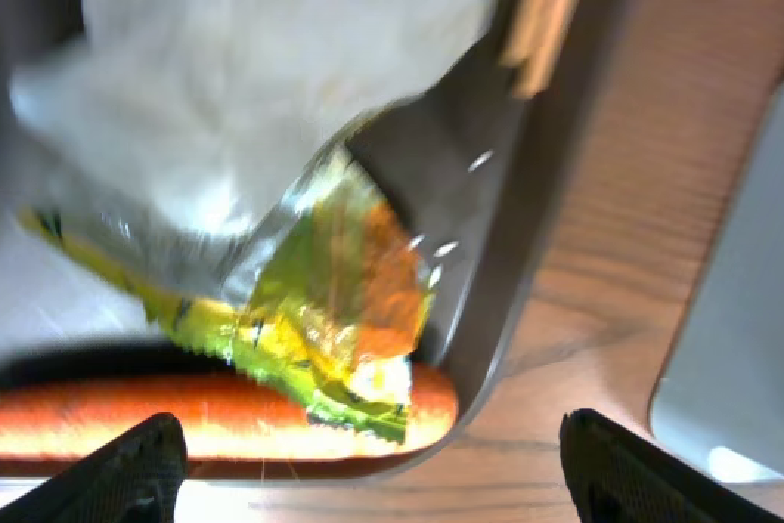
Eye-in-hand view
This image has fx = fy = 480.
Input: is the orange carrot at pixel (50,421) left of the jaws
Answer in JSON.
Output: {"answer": true}
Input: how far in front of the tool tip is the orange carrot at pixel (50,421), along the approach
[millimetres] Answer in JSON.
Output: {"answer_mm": 18}
